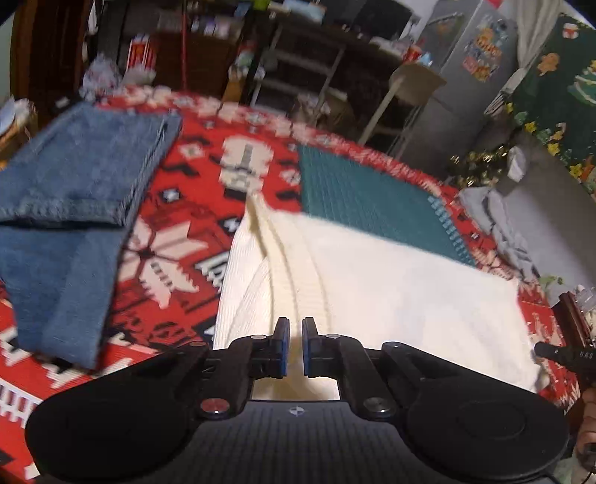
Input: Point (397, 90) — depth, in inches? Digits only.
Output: 33.0
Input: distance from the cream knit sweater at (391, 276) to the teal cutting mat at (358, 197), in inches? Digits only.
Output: 5.7
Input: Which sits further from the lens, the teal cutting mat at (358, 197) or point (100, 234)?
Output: teal cutting mat at (358, 197)
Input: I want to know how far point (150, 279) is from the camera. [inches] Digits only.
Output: 7.0
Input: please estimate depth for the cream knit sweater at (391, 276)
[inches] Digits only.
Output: 9.8
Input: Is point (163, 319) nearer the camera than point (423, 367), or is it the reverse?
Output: point (423, 367)
